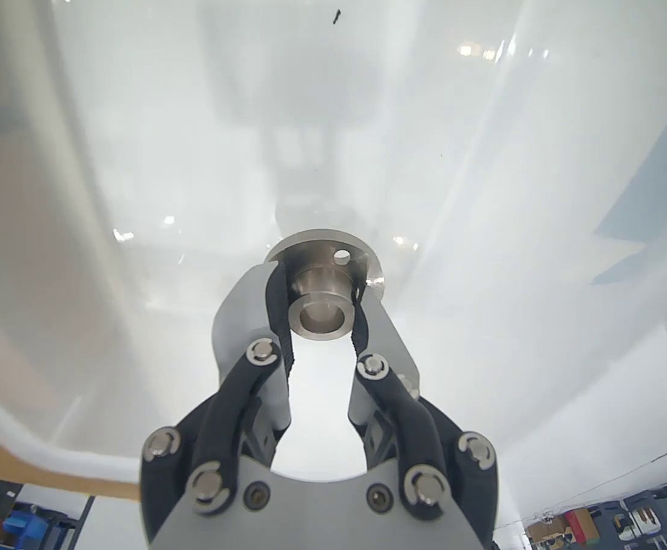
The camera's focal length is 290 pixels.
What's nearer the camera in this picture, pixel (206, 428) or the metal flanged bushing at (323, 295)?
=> pixel (206, 428)
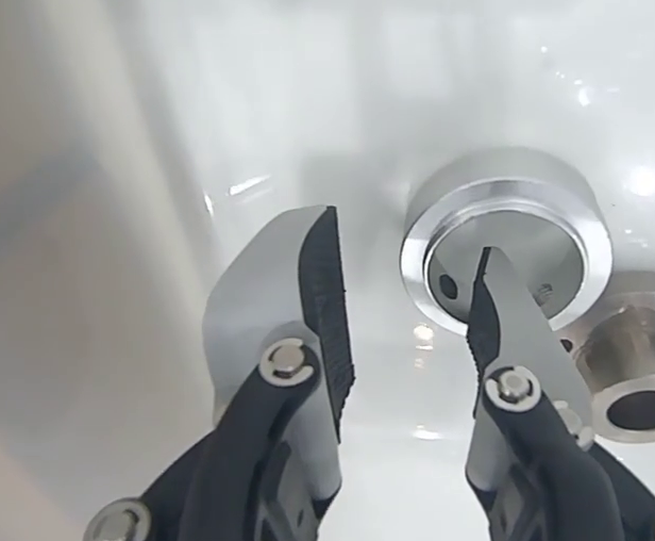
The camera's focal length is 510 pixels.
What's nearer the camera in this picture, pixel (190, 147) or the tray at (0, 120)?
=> the tray at (0, 120)
